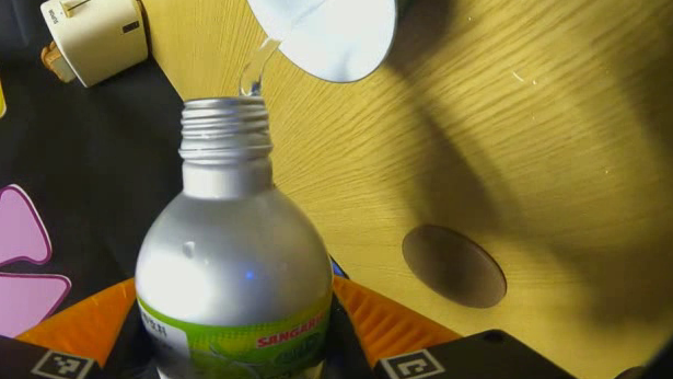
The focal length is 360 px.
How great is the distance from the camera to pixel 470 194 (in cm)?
18.4

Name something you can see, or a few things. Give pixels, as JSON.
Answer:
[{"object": "coaster", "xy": [453, 264]}]

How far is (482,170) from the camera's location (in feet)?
0.539

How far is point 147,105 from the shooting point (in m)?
0.594

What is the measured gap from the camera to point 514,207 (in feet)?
0.530

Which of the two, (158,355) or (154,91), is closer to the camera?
(158,355)

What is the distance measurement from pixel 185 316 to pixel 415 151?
154 mm

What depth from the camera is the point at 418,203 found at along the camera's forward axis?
0.757ft

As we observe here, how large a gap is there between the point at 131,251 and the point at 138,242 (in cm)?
2.1

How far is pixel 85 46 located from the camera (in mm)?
432

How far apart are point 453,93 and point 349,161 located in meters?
0.129

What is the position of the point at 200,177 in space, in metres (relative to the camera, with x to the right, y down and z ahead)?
(-0.036, -0.003, 0.090)

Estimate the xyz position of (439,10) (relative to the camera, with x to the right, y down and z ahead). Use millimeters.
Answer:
(45, -74, 116)

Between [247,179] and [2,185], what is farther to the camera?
[2,185]

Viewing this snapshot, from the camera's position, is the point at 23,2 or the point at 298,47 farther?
the point at 23,2

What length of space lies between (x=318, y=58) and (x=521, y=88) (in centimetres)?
8.1

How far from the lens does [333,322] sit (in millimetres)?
114

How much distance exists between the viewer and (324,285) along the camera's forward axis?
10.7 cm
